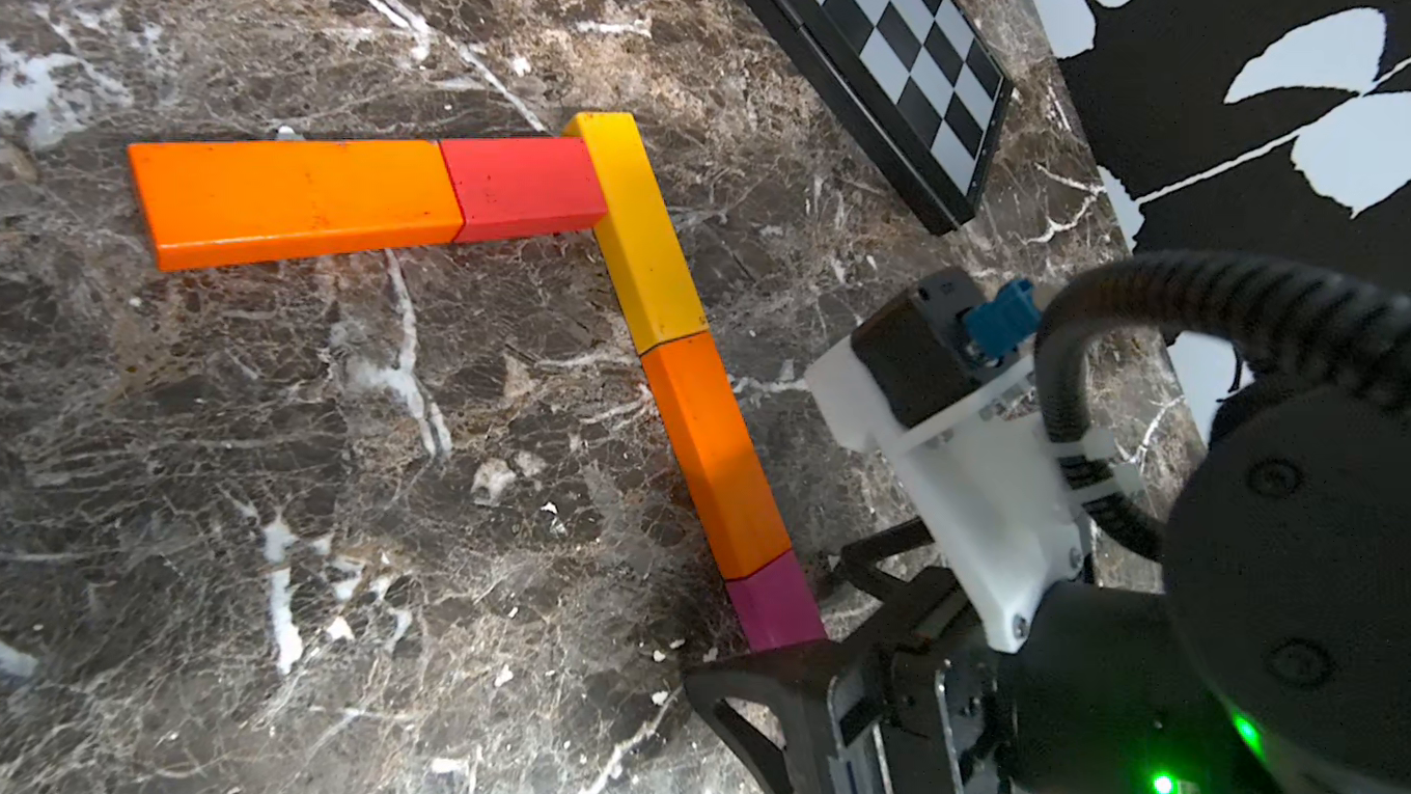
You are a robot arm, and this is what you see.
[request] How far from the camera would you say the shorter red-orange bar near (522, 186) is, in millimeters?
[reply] about 251 millimeters
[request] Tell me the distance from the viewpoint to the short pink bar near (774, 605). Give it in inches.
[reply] about 10.7 inches
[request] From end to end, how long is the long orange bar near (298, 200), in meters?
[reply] about 0.088 meters
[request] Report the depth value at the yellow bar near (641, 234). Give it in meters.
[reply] about 0.277 meters
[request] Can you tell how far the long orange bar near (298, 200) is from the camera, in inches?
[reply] about 8.1 inches
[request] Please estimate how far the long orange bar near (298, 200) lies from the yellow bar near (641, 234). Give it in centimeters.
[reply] about 12.5 centimeters
